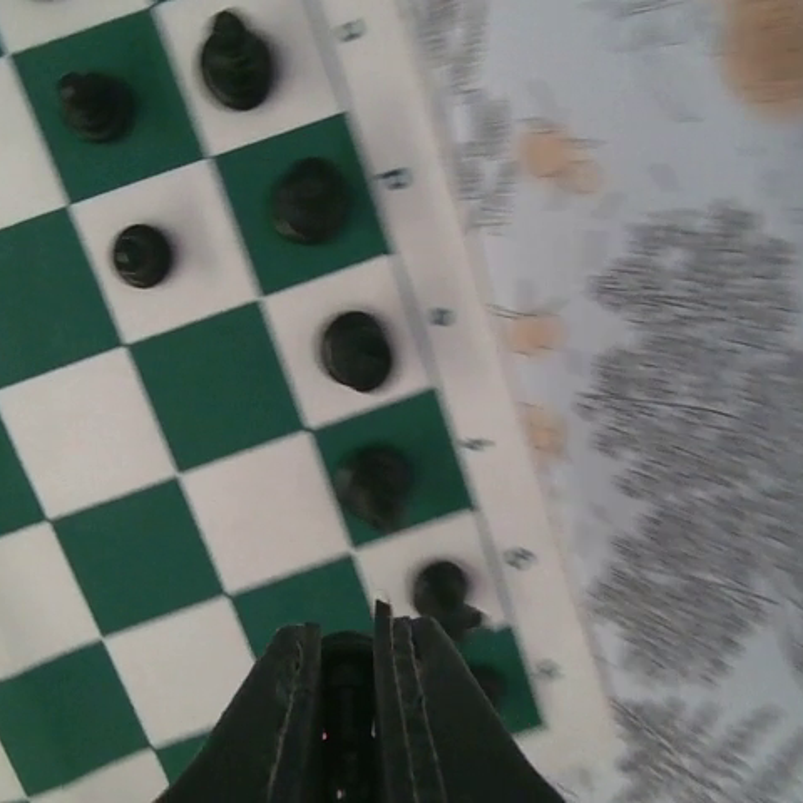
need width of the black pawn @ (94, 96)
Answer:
Maybe 1.7 cm.
